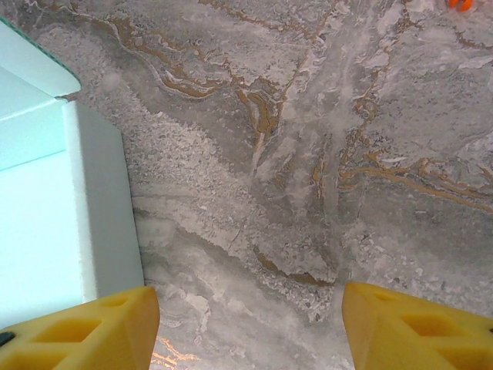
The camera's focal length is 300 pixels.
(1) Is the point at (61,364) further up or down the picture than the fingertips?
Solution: down
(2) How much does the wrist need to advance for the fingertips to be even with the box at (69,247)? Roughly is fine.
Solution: 7 centimeters
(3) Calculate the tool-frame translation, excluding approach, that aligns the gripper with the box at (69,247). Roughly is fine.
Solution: left: 10 centimeters, then down: 3 centimeters
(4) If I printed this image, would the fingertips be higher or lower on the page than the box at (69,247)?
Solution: lower
